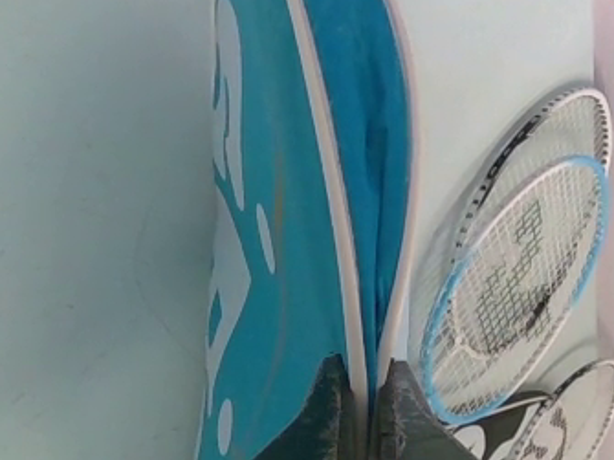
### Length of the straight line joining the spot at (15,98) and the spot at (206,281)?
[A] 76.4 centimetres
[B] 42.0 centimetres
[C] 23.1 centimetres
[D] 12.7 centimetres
[D]

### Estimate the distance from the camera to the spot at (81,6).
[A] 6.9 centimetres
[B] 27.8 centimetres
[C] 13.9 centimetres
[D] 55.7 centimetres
[B]

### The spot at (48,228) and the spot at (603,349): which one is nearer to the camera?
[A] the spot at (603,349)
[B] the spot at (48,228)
[B]

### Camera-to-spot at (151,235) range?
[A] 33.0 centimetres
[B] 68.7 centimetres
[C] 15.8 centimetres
[A]

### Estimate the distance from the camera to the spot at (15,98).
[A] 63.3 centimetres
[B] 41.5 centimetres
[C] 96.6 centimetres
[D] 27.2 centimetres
[D]

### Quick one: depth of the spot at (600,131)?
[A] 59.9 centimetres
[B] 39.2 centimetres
[A]

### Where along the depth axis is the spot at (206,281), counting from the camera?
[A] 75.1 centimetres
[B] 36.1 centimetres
[B]

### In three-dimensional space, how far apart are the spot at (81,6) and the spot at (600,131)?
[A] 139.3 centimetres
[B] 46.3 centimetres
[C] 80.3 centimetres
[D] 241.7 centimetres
[B]

